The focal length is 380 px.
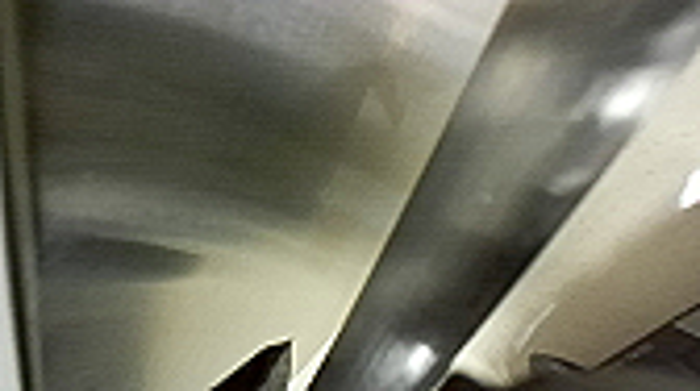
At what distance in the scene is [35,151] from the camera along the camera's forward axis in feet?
0.309

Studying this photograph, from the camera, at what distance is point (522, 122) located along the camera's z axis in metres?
0.175

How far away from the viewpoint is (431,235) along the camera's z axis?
231 mm

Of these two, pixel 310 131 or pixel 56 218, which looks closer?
pixel 56 218

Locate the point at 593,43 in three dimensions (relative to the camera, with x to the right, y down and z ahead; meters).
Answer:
(0.101, -0.063, 0.156)

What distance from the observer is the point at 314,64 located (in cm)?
13.0

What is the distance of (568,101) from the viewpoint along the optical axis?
0.519ft

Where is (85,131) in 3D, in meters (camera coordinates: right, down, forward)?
(-0.071, -0.017, 0.101)

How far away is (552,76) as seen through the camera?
0.162 m

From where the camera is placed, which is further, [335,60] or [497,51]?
[497,51]

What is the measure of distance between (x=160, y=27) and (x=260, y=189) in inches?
3.33

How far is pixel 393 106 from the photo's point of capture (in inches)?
6.89

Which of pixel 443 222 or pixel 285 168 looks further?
pixel 443 222

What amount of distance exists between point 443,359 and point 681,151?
0.677 m

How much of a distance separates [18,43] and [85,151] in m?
0.035

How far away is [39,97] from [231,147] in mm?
59

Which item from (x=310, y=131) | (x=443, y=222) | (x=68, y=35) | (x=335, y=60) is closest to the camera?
(x=68, y=35)

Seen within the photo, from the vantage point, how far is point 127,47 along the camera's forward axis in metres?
0.091

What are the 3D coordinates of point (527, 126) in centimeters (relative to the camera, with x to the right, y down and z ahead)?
(8.1, -3.1, 17.1)

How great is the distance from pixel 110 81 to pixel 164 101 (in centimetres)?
1.6

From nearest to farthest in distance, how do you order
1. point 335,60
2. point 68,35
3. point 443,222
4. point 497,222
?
point 68,35
point 335,60
point 497,222
point 443,222

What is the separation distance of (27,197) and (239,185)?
70 millimetres

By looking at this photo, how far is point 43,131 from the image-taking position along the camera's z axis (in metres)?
0.092
